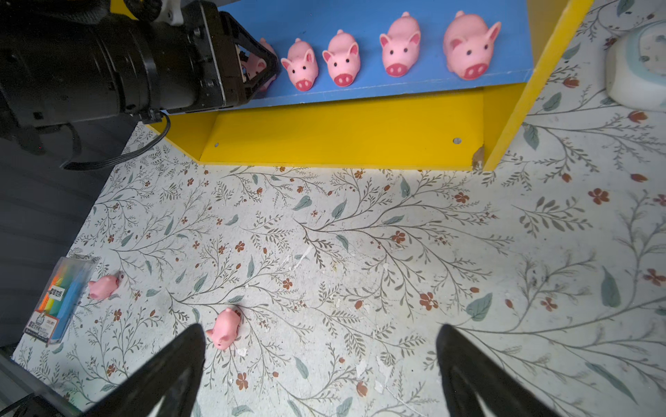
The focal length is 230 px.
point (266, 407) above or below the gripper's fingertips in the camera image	Below.
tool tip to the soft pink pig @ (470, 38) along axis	6 inches.
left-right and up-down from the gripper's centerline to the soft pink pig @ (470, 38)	Right 4 inches; up 4 inches.
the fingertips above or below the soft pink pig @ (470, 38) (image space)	Below.
